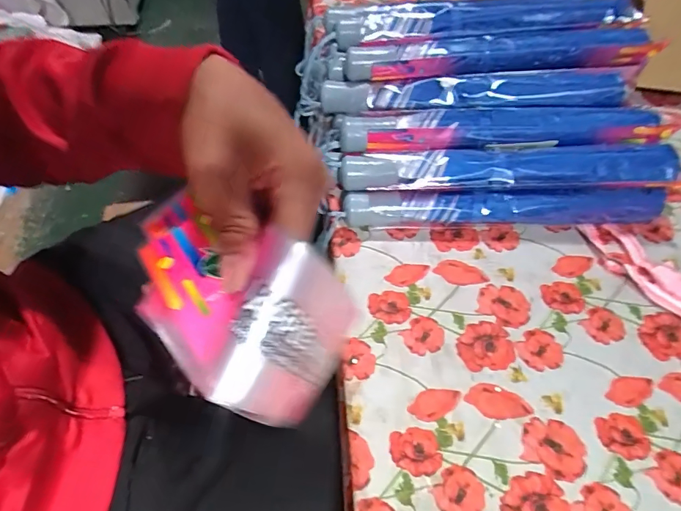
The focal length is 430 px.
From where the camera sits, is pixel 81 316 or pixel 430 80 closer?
pixel 81 316

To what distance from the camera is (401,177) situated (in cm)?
43.9

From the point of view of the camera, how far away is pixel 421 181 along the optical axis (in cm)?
43.9

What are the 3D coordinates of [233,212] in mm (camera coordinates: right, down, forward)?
(-56, -22, 222)

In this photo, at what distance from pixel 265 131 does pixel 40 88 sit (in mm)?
189

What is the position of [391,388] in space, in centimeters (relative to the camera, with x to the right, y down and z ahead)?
(4.5, 11.8, 37.5)

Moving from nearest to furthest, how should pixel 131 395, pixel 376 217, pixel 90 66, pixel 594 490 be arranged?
pixel 90 66
pixel 594 490
pixel 131 395
pixel 376 217

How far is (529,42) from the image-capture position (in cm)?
48.2

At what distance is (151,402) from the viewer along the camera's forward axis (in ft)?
1.309

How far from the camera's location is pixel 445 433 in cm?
35.3

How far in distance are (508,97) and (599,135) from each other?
0.339 feet

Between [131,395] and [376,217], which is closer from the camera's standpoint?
[131,395]

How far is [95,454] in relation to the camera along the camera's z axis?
35.0 centimetres

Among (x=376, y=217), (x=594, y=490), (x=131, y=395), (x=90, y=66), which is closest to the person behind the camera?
(x=90, y=66)

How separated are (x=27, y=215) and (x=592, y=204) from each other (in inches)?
64.17

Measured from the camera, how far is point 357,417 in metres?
0.359

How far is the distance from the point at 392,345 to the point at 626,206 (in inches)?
11.65

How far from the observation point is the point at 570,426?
14.03 inches

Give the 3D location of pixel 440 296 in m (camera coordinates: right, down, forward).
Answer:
(0.100, 0.041, 0.423)

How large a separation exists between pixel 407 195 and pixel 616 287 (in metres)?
0.228

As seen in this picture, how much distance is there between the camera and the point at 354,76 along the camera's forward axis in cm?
50.3

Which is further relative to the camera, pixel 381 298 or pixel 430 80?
pixel 430 80

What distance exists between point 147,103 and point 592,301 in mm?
422
